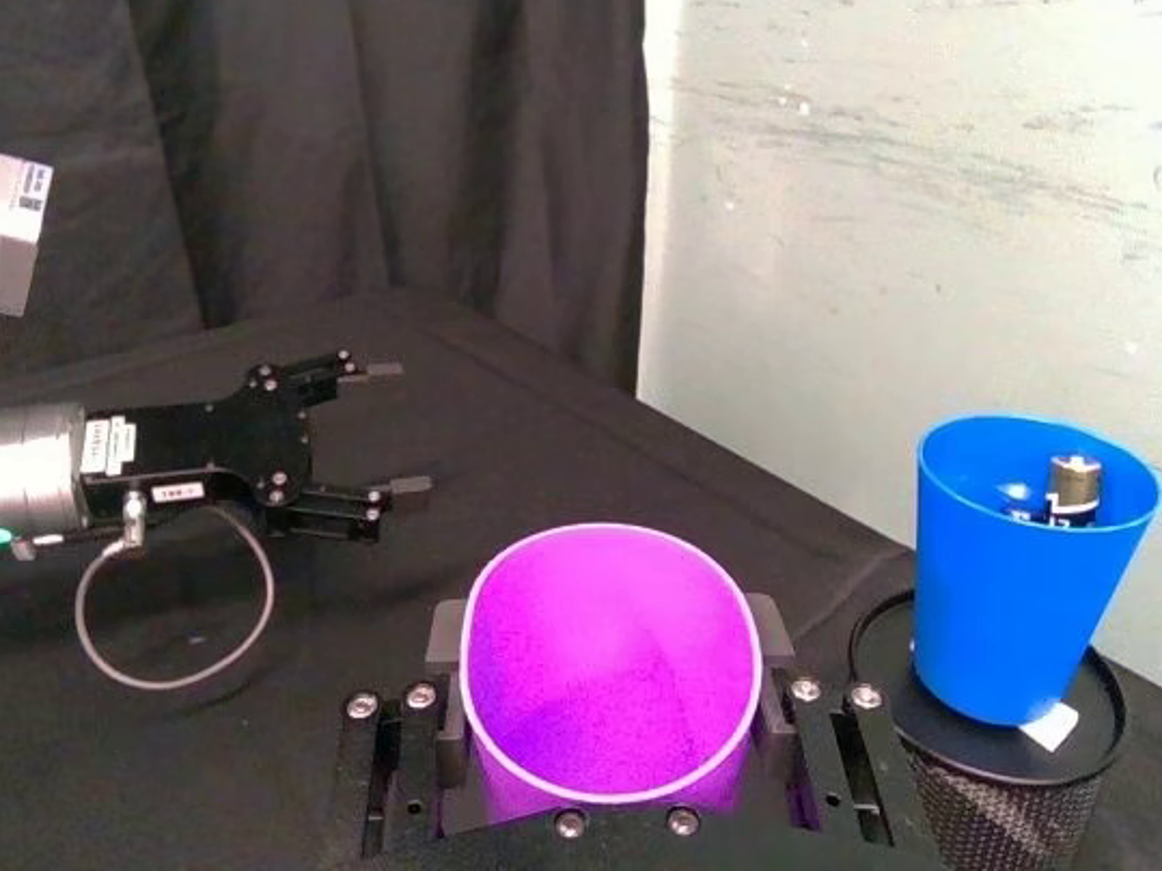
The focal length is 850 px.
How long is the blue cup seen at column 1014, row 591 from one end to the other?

0.095 meters

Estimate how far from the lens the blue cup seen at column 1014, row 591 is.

0.234 meters

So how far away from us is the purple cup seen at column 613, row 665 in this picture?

0.171 meters

